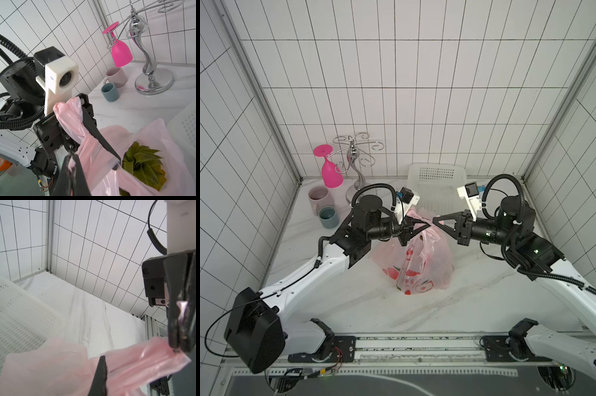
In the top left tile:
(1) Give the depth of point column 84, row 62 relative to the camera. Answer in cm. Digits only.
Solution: 74.6
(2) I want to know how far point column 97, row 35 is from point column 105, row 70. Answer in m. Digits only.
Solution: 0.242
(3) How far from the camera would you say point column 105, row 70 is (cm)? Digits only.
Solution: 88.1
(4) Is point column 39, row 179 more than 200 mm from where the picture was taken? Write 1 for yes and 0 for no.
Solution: 1
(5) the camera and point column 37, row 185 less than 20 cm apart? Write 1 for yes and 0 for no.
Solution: 0
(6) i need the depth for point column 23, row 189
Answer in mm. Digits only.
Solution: 507
